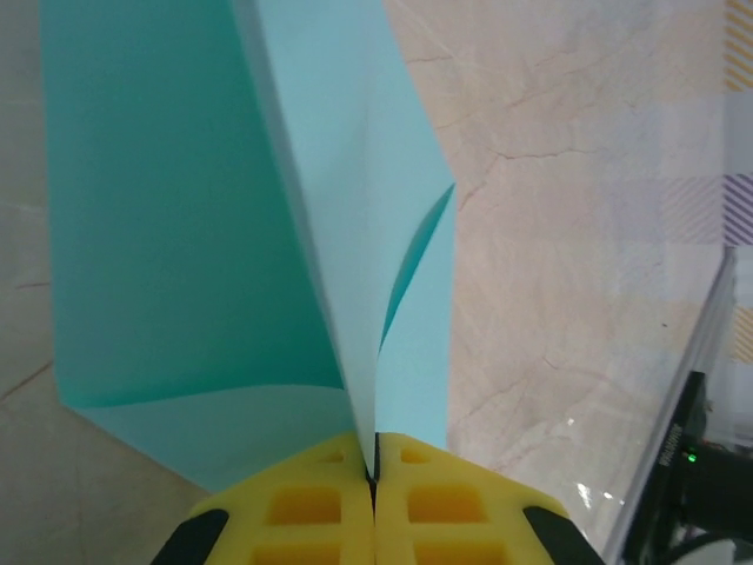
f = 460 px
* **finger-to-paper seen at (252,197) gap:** 57 mm
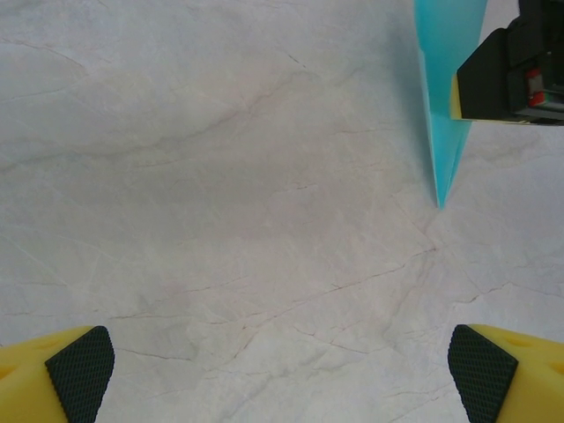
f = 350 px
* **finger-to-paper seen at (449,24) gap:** 316 mm
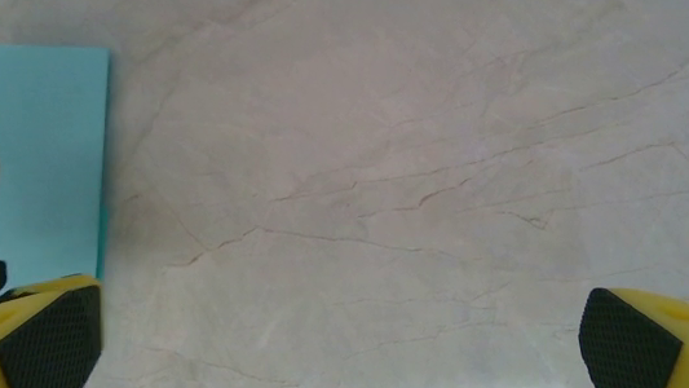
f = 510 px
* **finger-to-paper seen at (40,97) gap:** 314 mm
